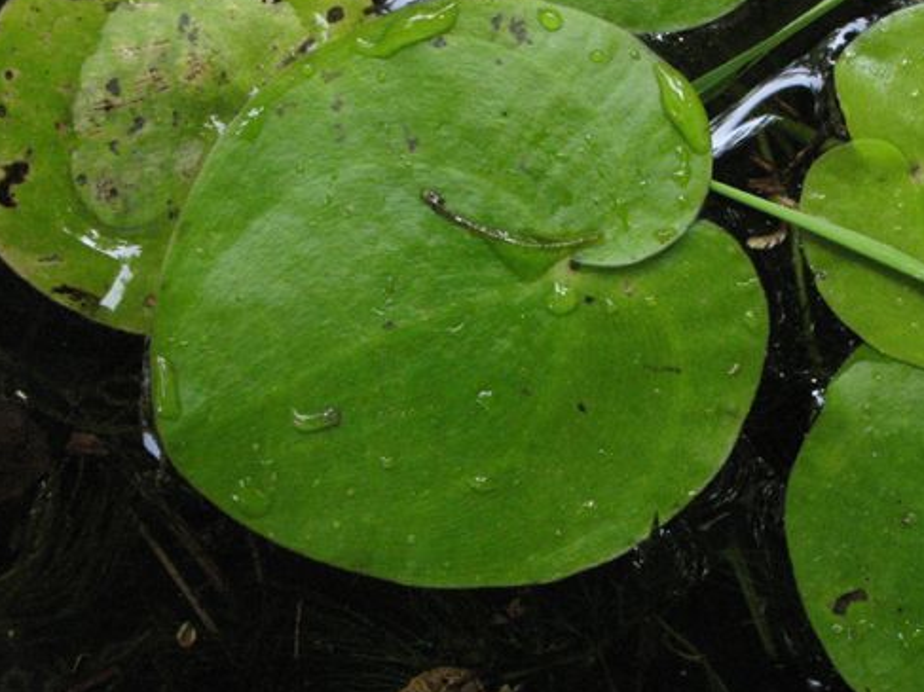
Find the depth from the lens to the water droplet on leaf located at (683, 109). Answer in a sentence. Along the camera's viewing axis, the water droplet on leaf located at (683, 109) is 117 millimeters out.
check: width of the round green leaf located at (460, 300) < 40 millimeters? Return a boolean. False
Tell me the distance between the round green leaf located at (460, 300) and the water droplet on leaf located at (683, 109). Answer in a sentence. The straight-line distance between the round green leaf located at (460, 300) and the water droplet on leaf located at (683, 109) is 26 millimeters.
